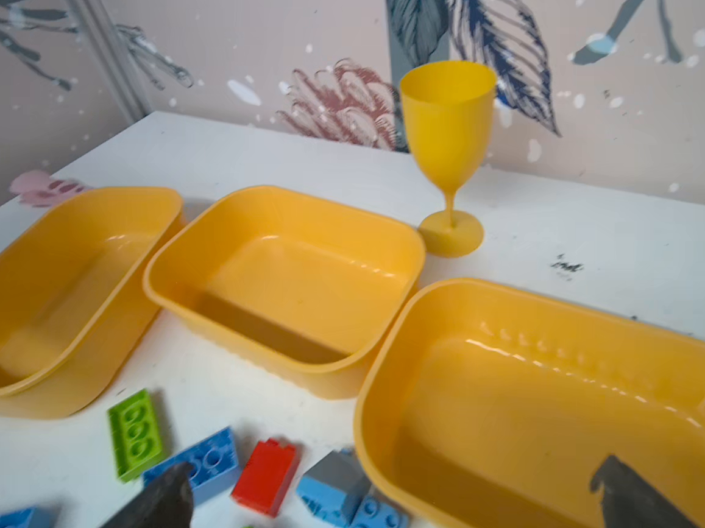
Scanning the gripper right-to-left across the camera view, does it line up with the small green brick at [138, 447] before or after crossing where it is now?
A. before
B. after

B.

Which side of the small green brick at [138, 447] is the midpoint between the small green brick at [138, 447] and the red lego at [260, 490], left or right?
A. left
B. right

B.

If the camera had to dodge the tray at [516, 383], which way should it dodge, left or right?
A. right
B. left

B.

